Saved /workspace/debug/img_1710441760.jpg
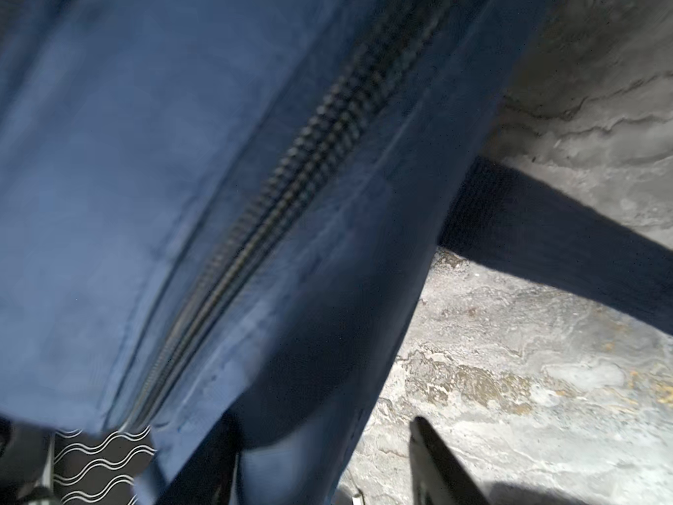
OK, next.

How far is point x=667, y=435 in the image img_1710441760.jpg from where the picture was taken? Somewhere near 0.171 metres.
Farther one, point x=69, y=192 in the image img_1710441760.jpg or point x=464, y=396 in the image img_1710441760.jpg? Point x=464, y=396 in the image img_1710441760.jpg lies farther out.
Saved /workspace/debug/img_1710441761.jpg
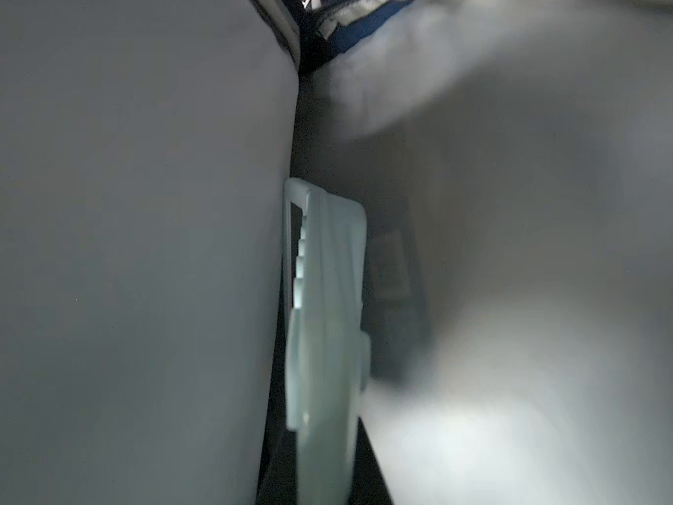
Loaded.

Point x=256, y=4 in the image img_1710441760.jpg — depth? Point x=256, y=4 in the image img_1710441760.jpg sits about 0.046 metres away.
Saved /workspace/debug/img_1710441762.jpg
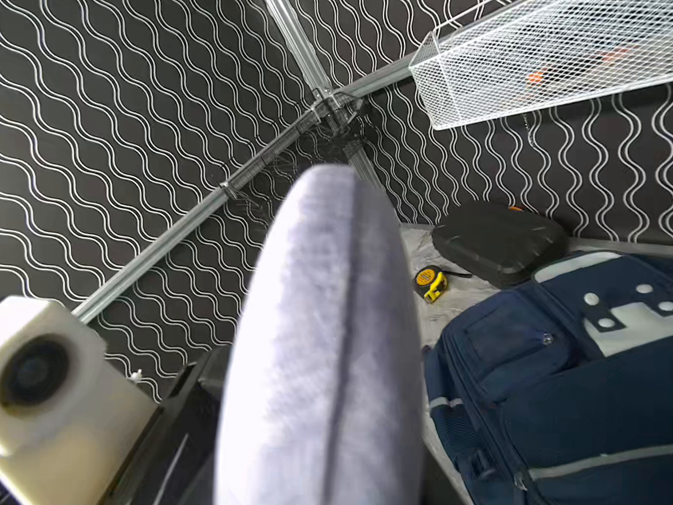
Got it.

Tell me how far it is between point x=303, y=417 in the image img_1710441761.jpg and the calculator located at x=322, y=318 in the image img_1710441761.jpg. Around 0.019 metres, point to point.
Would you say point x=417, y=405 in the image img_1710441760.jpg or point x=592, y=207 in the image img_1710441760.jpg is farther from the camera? Point x=417, y=405 in the image img_1710441760.jpg is the more distant one.
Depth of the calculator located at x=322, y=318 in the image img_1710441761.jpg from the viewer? That's 0.074 metres.
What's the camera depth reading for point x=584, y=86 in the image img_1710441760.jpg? 0.189 metres from the camera.
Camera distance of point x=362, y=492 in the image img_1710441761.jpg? Roughly 0.067 metres from the viewpoint.
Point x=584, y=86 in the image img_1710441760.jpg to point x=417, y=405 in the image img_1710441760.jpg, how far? They're about 0.259 metres apart.
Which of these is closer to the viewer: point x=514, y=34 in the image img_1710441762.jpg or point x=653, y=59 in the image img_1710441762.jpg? point x=653, y=59 in the image img_1710441762.jpg
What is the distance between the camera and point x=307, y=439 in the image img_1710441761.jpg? 0.069 metres, roughly.
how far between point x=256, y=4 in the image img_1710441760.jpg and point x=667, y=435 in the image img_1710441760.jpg roughly 0.246 metres
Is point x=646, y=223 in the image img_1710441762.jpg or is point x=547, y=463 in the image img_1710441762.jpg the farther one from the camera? The more distant is point x=646, y=223 in the image img_1710441762.jpg.
